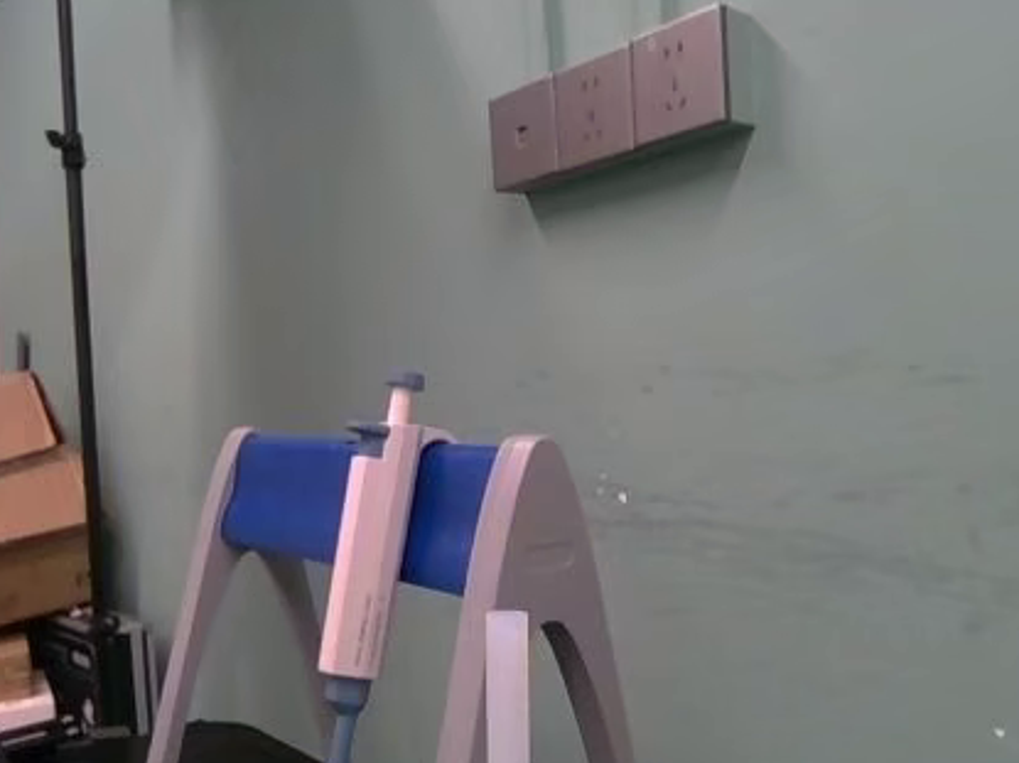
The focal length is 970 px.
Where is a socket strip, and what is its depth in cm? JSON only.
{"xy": [669, 89], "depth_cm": 74.1}
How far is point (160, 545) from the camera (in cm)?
167.7
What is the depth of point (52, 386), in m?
2.117
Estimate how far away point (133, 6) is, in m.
1.611
